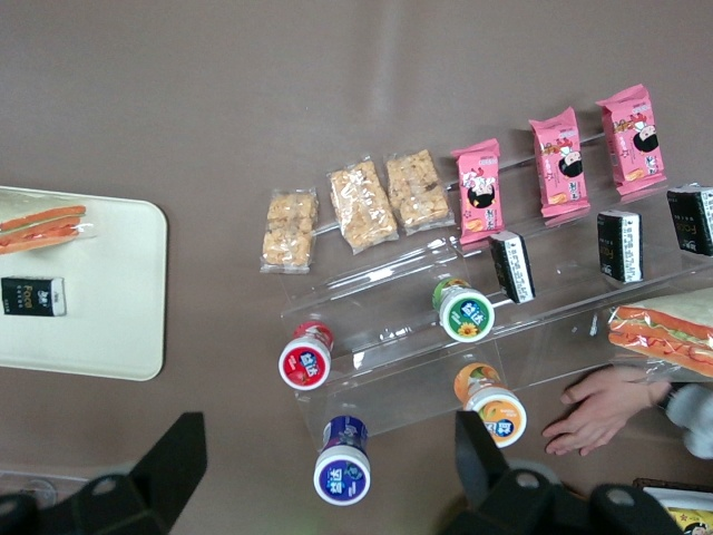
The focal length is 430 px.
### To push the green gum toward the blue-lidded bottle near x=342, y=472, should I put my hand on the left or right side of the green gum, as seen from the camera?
Right.

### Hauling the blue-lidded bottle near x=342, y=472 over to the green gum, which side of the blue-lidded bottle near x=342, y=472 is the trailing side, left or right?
Left.

